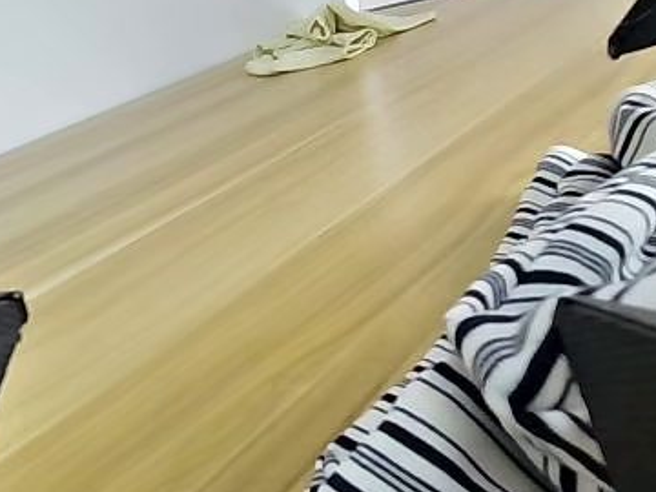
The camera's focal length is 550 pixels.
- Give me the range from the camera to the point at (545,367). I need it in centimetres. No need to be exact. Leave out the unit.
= 12
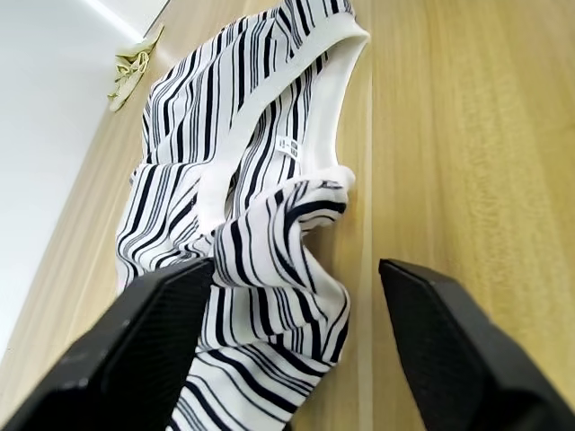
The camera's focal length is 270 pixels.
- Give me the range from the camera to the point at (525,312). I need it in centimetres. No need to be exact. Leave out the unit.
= 8
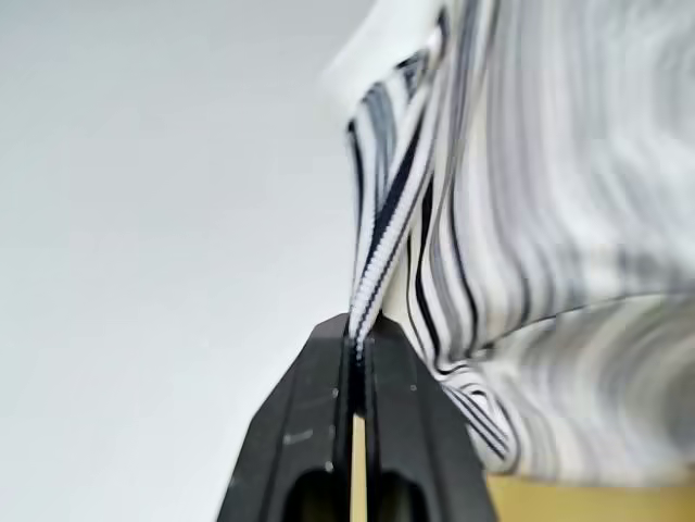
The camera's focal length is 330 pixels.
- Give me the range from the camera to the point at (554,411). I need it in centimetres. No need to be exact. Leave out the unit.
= 22
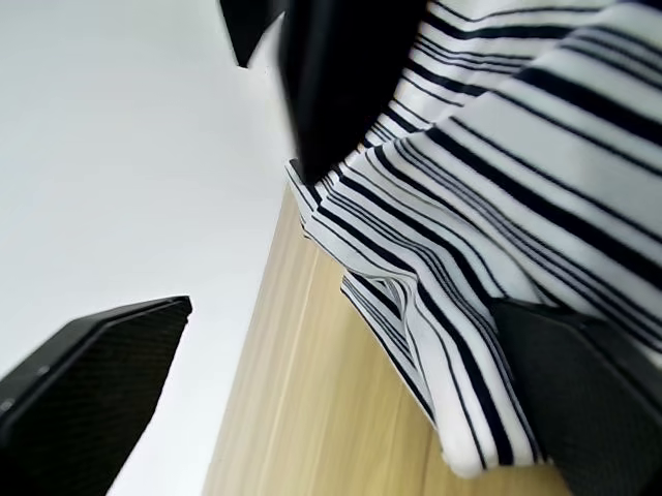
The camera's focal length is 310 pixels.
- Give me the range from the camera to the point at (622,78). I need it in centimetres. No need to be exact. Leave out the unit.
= 8
